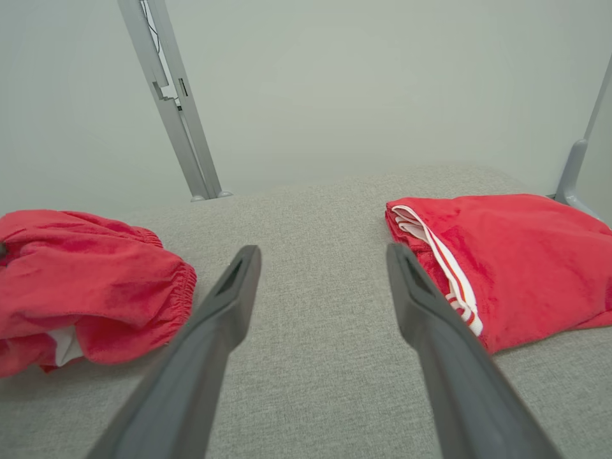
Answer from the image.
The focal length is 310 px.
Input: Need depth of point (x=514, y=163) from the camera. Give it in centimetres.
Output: Roughly 82.7cm.
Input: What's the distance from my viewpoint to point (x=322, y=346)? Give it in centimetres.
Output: Roughly 24.2cm.
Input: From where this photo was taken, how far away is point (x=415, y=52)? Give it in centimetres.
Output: Roughly 65.8cm.
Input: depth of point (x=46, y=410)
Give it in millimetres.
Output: Roughly 222mm.
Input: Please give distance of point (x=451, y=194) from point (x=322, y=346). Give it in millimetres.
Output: Roughly 279mm.
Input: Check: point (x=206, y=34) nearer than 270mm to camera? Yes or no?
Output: No.
